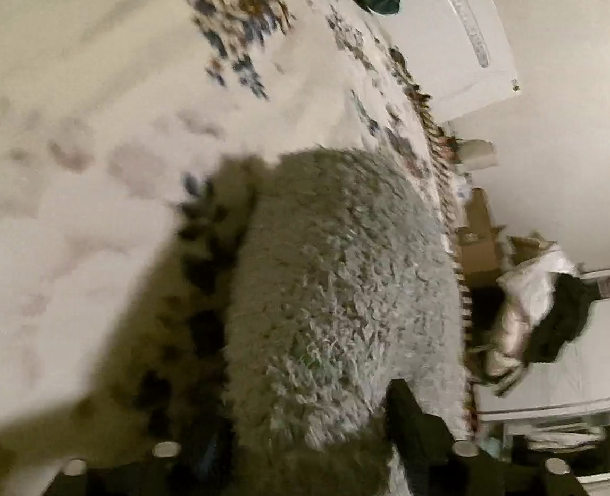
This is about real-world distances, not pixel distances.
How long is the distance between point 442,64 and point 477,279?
1.228 meters

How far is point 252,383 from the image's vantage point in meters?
0.098

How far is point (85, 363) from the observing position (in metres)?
0.097

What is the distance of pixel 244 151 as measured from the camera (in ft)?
0.671

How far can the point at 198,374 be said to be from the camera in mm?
138

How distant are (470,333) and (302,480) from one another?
188.9 cm

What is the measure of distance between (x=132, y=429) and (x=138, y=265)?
0.230ft

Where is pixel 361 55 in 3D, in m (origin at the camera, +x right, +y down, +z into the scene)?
(0.106, -0.381, 0.546)

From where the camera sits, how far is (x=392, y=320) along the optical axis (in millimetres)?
119

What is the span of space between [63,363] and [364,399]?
110mm

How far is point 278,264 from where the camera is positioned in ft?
0.429

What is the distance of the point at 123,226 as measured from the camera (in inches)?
4.96

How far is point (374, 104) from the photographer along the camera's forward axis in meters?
0.500

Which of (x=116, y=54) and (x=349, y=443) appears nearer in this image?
(x=349, y=443)

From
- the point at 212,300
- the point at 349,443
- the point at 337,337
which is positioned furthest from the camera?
the point at 212,300

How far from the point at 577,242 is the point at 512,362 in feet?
4.160

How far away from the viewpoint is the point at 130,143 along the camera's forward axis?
13.5cm

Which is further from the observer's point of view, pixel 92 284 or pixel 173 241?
pixel 173 241

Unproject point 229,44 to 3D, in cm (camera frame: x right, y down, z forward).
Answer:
(-5.8, -16.2, 21.4)

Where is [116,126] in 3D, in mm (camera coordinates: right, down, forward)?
(-89, -62, 129)

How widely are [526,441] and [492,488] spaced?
8.755ft

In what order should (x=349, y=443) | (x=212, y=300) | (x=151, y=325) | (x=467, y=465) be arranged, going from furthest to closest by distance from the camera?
(x=212, y=300), (x=151, y=325), (x=349, y=443), (x=467, y=465)

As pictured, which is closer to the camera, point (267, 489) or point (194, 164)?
point (267, 489)
